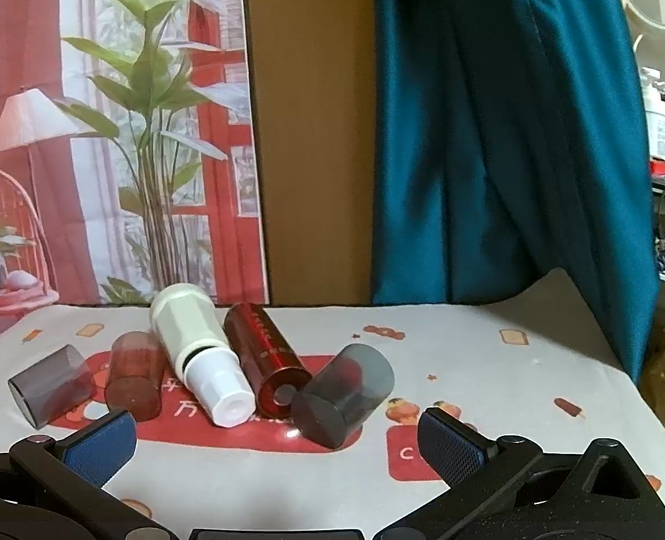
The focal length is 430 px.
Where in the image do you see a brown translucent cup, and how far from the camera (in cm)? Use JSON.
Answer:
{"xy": [134, 382], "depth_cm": 40.6}

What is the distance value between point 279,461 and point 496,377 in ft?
0.93

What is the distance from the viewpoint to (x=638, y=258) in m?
0.43

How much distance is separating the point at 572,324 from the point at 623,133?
29.3cm

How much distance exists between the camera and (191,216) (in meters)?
0.87

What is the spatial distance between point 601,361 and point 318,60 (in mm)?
631

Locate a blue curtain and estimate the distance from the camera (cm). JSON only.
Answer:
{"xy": [489, 106], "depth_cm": 50.6}

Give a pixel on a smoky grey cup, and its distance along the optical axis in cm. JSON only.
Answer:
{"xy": [49, 385], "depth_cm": 40.0}

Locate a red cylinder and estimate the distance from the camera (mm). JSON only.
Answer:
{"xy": [270, 364], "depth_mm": 435}

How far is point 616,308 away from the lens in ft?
1.55

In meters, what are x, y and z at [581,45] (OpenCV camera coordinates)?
(0.279, -0.252, 0.375)

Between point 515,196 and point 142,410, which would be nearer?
point 142,410

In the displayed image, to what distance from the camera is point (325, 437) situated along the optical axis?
38.9 centimetres

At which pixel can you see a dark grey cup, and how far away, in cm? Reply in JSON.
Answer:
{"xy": [344, 394], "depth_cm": 38.4}

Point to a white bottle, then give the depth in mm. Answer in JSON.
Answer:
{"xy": [199, 354], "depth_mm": 443}

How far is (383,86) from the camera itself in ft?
1.89

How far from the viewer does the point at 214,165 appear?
2.771 feet

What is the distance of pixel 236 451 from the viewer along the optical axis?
1.267 ft

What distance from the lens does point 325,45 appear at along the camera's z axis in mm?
649

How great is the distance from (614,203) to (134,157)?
0.84 meters

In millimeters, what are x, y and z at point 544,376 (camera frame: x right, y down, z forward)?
(270, 127, 488)

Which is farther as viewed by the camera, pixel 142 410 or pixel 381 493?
pixel 142 410

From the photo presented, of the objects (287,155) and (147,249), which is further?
(147,249)
